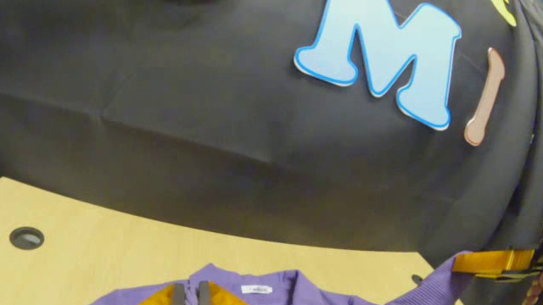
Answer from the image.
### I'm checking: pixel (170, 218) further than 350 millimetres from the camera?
yes

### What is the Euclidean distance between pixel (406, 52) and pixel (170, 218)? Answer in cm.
63.4 centimetres

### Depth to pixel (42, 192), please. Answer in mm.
Roughly 378 millimetres.

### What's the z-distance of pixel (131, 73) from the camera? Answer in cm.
Estimated at 40.8 centimetres.

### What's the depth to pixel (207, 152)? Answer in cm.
Looks like 46.8 centimetres.

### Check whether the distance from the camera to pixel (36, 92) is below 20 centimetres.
no

